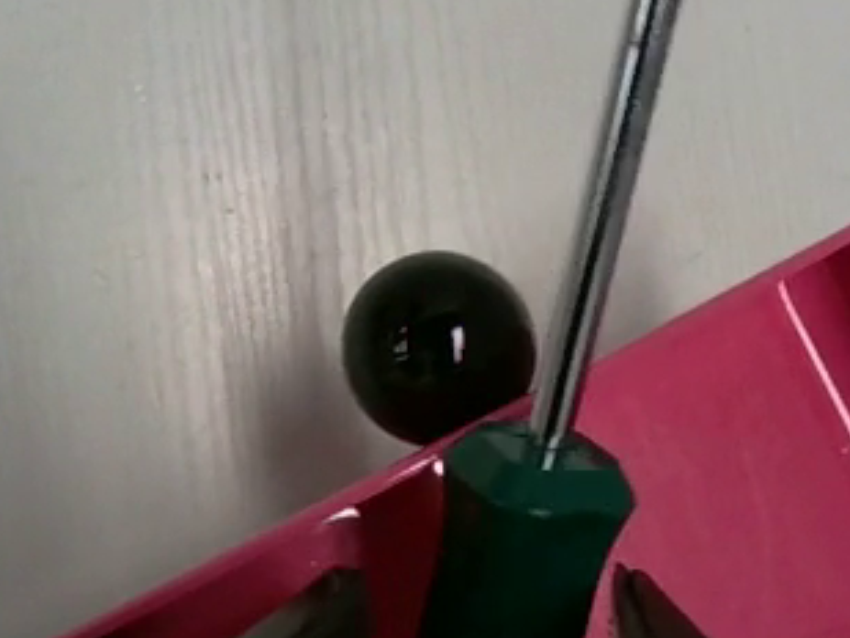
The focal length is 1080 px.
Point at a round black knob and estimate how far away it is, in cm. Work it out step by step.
Pixel: (436, 334)
Opposite edges: (350, 382), (518, 299)
Apparent span = √((518 - 350)² + (382 - 299)²) = 187 px
Real span ≈ 2.8 cm
Depth = focal length × real span / apparent span = 1080 × 2.8 / 187 = 16.2 cm
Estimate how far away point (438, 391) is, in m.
0.160
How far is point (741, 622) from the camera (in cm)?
19.4
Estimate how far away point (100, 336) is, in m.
0.226
